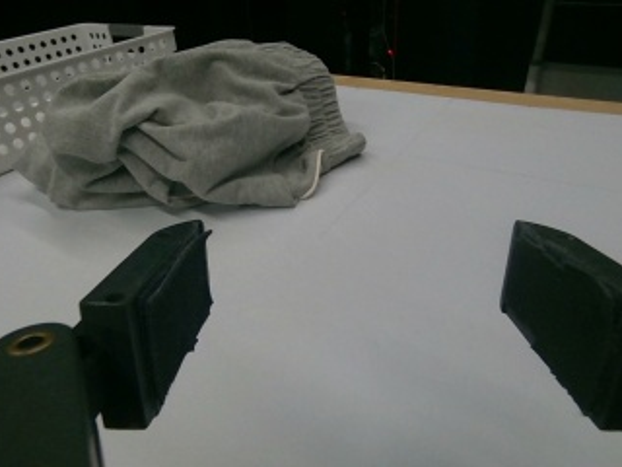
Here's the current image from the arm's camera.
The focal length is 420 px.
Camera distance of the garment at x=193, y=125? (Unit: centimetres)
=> 28.5 centimetres
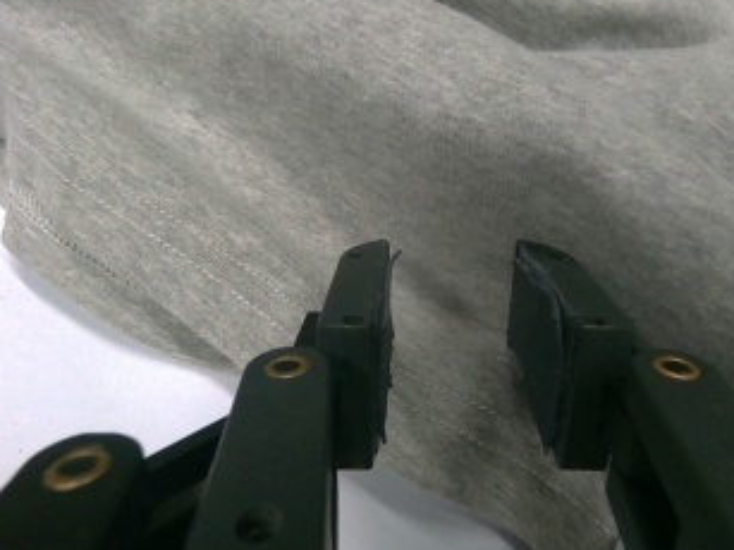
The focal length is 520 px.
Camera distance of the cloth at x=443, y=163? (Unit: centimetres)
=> 11.4 centimetres
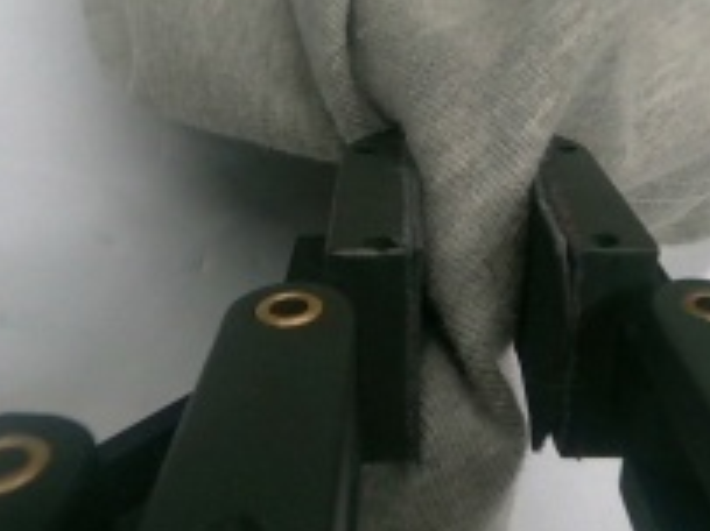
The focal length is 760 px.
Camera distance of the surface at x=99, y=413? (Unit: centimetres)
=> 14.1 centimetres
